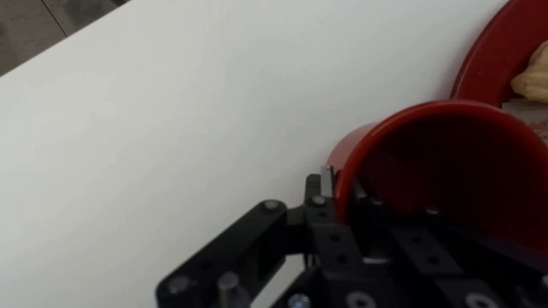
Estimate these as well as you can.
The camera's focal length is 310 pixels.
distance from the counter at [171, 149] to point [115, 142] is roughly 1.7 inches
From where the picture was taken, point [111, 276] is about 10.0 inches away.
From the lens, point [533, 122] is about 8.6 inches away.
The counter at [171, 149] sits 9.5 inches from the camera.
The straight-line distance between point [533, 122] and point [44, 62] is 14.2 inches.
From the lens, point [177, 25] is about 9.2 inches away.
